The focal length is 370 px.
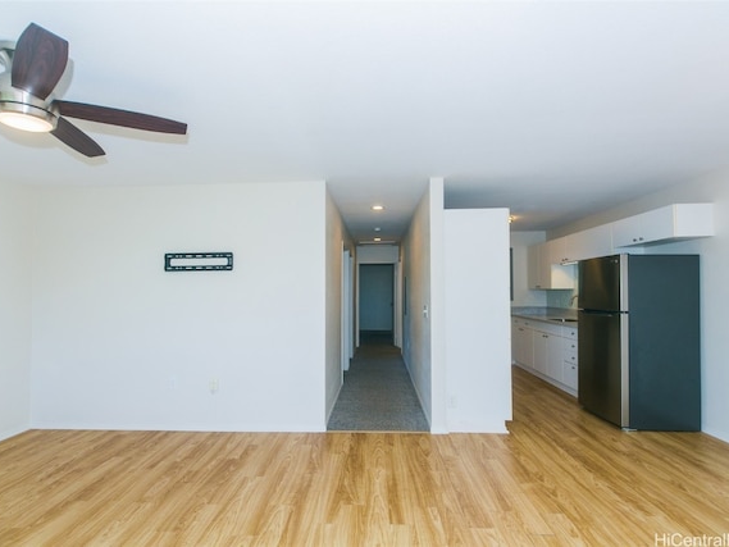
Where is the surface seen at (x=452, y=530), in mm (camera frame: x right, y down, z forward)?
(478, 1407, 2049)

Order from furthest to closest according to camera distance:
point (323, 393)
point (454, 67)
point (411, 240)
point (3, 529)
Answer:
point (411, 240) > point (323, 393) > point (3, 529) > point (454, 67)

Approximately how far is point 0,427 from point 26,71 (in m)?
3.54

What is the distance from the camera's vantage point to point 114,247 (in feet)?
11.7

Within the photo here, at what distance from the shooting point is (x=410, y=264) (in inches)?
218

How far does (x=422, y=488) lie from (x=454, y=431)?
1.07 meters

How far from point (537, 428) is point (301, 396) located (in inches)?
88.2

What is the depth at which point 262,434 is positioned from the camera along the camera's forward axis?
3391 millimetres

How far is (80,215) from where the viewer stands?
3.58 m

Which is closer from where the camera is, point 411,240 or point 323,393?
point 323,393

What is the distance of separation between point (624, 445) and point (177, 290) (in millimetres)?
4229

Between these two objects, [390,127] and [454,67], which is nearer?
[454,67]

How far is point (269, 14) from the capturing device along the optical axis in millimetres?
1352

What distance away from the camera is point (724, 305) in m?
3.30

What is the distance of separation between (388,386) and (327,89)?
399 cm

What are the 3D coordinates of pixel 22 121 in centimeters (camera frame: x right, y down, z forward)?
(-142, -63, 148)

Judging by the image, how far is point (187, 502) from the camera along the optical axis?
228 centimetres

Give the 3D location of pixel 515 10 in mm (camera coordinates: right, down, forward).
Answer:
(545, -954, 1371)

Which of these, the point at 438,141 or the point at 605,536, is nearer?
the point at 605,536

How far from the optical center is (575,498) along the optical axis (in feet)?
7.79

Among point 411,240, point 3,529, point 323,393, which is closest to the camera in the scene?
point 3,529

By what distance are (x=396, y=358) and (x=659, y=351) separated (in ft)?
13.7

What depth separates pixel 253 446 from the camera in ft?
10.3
